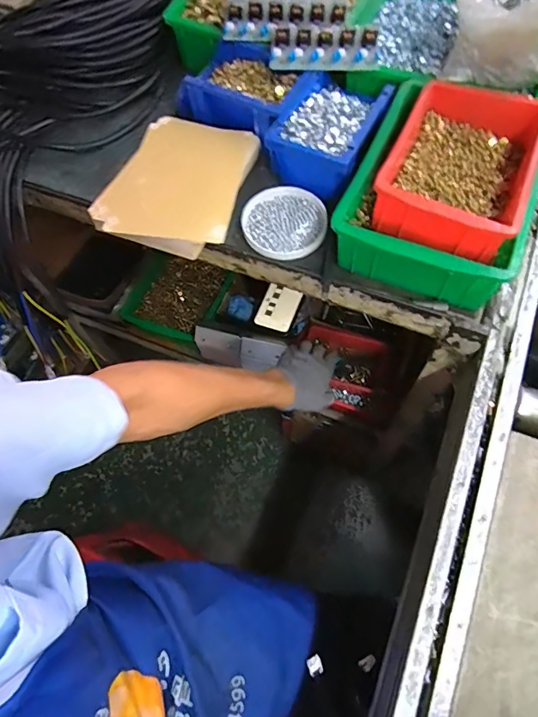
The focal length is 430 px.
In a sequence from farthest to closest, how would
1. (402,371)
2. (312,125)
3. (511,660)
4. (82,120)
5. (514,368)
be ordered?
(402,371), (82,120), (312,125), (514,368), (511,660)

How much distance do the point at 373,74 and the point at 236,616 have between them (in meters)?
0.67

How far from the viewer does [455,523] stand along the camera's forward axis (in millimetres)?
385

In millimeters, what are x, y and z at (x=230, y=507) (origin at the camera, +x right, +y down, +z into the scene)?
(-99, 385, 1114)

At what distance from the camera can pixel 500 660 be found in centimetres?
34.6

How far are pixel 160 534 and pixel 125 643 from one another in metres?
0.66

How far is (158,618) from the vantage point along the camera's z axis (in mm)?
478

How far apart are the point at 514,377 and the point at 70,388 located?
1.370 feet

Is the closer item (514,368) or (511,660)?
(511,660)

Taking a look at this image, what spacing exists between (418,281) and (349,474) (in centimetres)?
70.7

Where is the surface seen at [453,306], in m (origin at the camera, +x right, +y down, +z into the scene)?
(0.196, -0.055, 0.458)

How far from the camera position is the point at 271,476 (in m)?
1.14

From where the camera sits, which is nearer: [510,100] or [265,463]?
[510,100]

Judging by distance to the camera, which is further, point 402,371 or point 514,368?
point 402,371

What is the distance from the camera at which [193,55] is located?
0.62m

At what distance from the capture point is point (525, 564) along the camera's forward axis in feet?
1.22

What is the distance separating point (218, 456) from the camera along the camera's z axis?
1170 mm

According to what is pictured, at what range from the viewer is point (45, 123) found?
57.8cm

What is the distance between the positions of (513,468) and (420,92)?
1.331 ft

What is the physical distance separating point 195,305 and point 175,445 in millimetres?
457

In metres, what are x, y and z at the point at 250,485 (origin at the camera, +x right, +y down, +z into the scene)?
(-0.048, 0.333, 1.134)

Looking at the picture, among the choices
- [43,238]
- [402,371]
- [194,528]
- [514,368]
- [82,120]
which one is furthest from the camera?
[194,528]

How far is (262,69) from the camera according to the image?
55.4 cm
